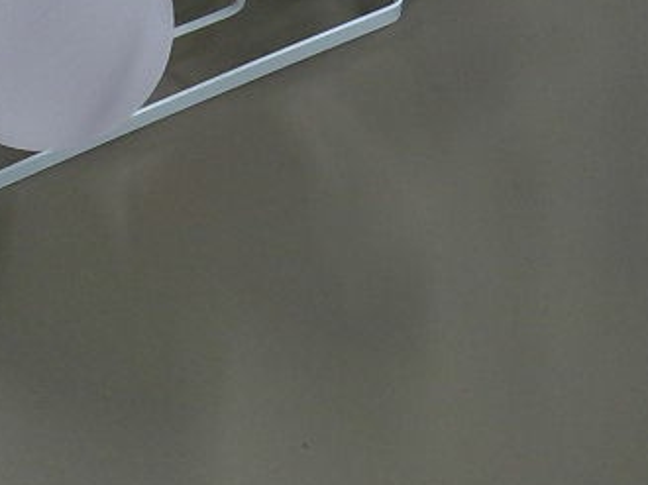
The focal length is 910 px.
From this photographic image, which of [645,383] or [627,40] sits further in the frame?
[627,40]

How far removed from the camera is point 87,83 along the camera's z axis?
0.24 m

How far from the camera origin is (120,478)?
33.4cm

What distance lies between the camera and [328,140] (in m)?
0.35

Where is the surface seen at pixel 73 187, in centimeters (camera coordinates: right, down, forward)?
(-9.7, -2.1, 35.3)

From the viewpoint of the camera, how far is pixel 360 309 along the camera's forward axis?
0.34 metres

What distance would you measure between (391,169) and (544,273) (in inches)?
2.75

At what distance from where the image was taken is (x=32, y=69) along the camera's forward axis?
22.9 cm

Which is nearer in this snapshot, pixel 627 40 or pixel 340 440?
pixel 340 440

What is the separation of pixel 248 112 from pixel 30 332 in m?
0.12

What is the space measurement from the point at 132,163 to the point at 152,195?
0.58 inches

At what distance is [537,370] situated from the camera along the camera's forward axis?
0.34 meters

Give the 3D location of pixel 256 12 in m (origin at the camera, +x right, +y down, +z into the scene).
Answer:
(-0.027, -0.089, 0.363)

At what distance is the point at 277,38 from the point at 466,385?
0.15 metres

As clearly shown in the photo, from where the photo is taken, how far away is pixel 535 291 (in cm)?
34.4

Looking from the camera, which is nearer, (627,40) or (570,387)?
(570,387)

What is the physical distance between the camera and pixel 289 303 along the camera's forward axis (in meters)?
0.34

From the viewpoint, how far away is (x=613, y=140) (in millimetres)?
353

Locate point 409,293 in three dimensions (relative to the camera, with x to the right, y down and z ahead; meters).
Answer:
(0.032, 0.019, 0.344)

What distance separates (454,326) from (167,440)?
0.379 feet

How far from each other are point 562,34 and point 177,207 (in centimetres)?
16.2
